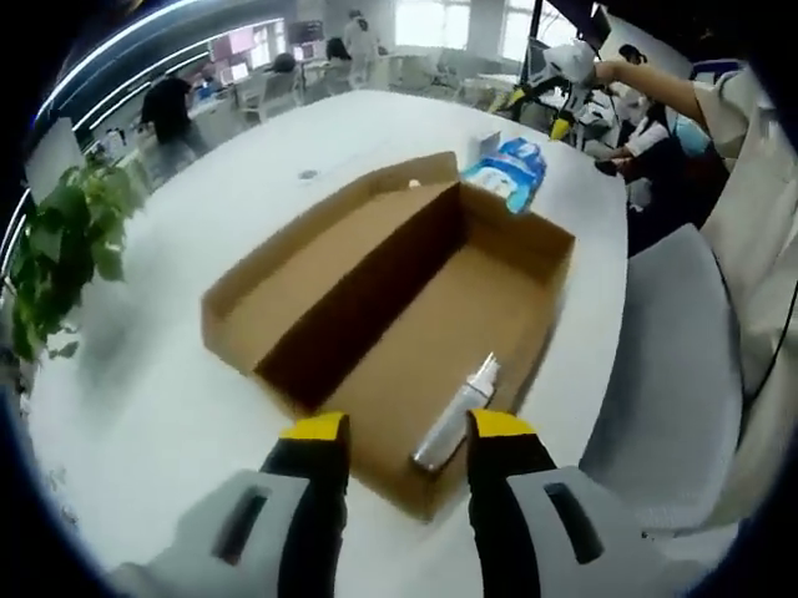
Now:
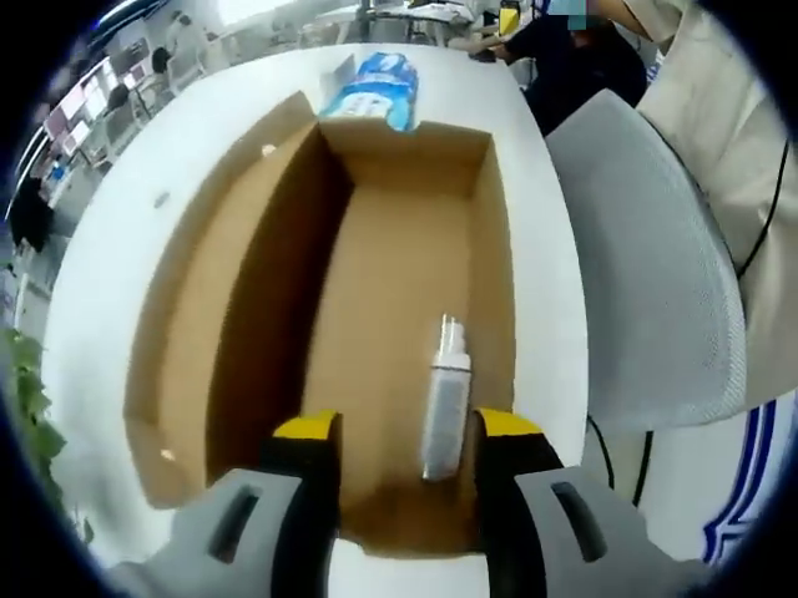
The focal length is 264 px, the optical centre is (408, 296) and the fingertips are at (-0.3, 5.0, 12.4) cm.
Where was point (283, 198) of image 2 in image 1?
[409, 230]
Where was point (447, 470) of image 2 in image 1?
[434, 462]
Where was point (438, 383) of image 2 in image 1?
[463, 396]
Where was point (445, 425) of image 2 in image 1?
[450, 428]
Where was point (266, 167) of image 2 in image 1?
[407, 196]
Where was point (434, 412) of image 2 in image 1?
[447, 416]
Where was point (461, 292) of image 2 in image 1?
[510, 344]
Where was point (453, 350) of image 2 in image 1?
[484, 379]
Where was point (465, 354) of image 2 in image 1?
[492, 385]
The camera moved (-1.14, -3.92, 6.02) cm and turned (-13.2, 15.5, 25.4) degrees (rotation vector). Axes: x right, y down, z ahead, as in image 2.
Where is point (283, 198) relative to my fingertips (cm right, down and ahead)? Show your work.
Same point in image 1: (409, 230)
Lens distortion: too large to triangulate
Estimated depth ≈ 16.4 cm
Right of the camera ≈ -8.9 cm
Down from the camera ≈ -7.0 cm
Offset = (right, down, depth) − fingertips = (-8.9, -7.0, 16.4) − (-0.3, 5.0, 12.4) = (-8.6, -12.0, 4.0) cm
Between the fingers? no
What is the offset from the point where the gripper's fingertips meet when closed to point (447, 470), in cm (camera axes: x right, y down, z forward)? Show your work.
Same point in image 1: (434, 462)
Lens distortion: too large to triangulate
Estimated depth ≈ 14.7 cm
Right of the camera ≈ 2.6 cm
Down from the camera ≈ 11.6 cm
Offset = (right, down, depth) − fingertips = (2.6, 11.6, 14.7) − (-0.3, 5.0, 12.4) = (2.9, 6.6, 2.3) cm
Between the fingers? no
